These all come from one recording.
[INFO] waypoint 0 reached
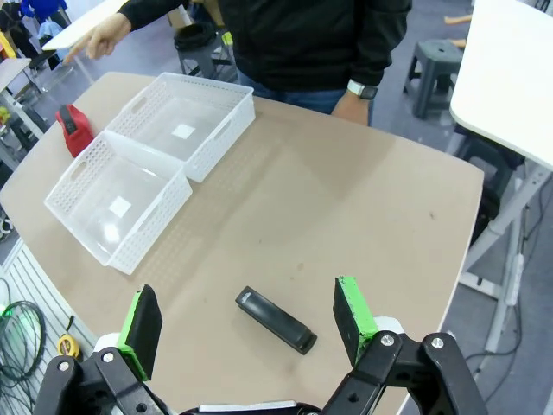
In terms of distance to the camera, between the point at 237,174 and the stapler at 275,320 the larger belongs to the point at 237,174.
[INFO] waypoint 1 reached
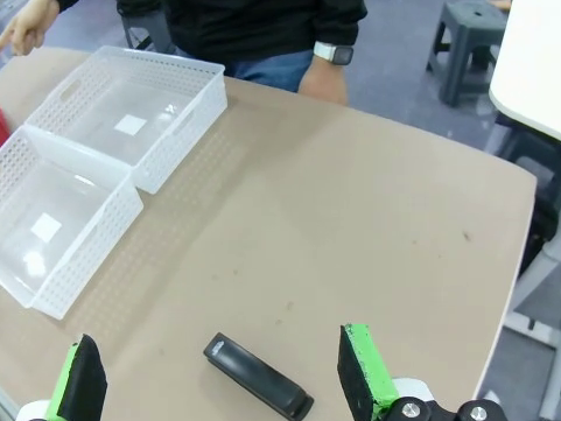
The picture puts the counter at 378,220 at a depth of 50.0 cm.
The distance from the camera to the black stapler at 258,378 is 37.6 cm.
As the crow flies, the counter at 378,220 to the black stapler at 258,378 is 23.6 cm.
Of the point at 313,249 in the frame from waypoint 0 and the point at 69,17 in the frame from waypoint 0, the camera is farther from the point at 69,17 in the frame from waypoint 0.
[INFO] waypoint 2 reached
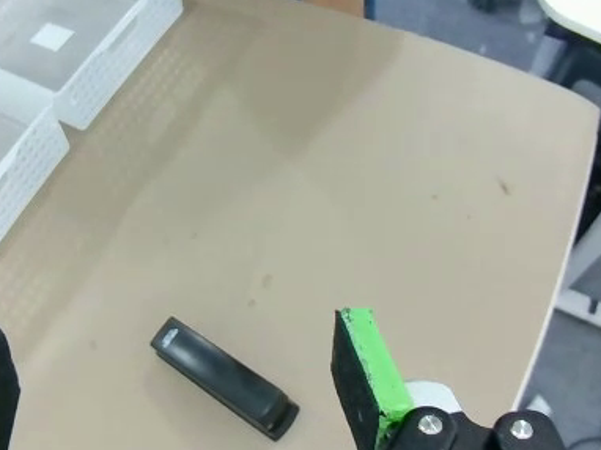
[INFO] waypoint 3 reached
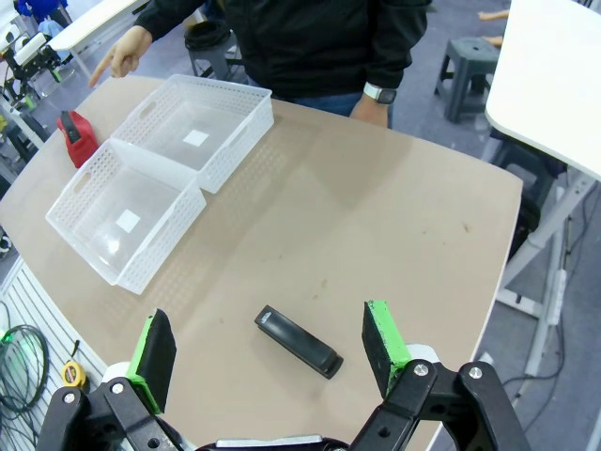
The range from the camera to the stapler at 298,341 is 38.9 cm.
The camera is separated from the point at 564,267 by 124.1 cm.
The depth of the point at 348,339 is 41.7 cm.
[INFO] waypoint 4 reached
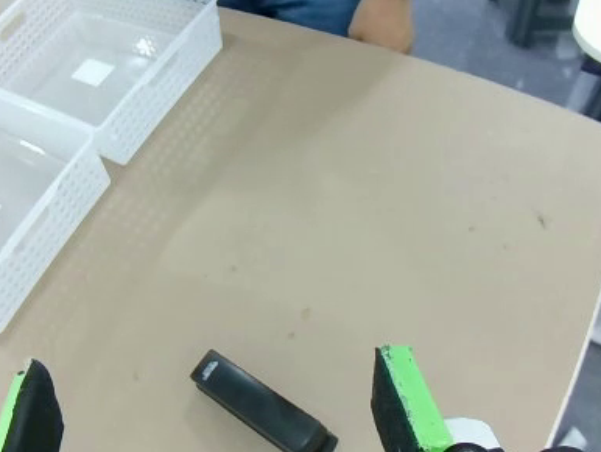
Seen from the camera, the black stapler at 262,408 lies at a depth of 38.8 cm.
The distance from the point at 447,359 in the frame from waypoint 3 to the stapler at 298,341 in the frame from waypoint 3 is 19.0 cm.
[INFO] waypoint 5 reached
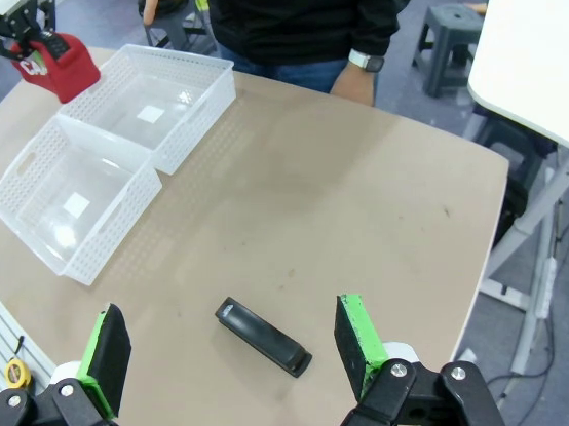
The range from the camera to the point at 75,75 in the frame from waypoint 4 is 64.7 cm.
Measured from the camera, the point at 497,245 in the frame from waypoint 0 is 129.8 cm away.
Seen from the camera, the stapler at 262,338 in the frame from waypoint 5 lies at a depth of 38.6 cm.
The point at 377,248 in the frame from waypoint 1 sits 48.0 cm from the camera.
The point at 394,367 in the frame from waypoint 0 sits 9.3 cm from the camera.
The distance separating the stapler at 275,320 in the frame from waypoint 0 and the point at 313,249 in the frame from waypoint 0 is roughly 13.1 cm.
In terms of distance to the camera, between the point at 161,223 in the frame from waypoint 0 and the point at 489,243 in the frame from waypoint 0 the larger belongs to the point at 489,243 in the frame from waypoint 0.
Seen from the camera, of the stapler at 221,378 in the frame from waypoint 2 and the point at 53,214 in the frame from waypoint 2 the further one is the point at 53,214 in the frame from waypoint 2.
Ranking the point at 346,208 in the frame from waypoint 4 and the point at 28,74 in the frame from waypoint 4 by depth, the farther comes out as the point at 28,74 in the frame from waypoint 4.
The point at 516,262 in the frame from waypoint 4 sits 46.1 cm from the camera.
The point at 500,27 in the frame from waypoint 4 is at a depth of 185.5 cm.
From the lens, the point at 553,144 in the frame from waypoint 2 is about 50.6 cm away.
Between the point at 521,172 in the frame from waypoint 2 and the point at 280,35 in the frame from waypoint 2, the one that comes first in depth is the point at 521,172 in the frame from waypoint 2.
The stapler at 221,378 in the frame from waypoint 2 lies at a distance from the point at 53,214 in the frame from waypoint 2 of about 24.1 cm.
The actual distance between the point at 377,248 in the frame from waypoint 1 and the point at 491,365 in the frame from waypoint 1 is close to 103.6 cm.
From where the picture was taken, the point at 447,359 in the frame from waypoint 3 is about 37.9 cm away.
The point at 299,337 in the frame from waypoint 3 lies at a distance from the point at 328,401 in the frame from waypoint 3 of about 9.0 cm.
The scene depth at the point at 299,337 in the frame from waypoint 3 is 39.1 cm.
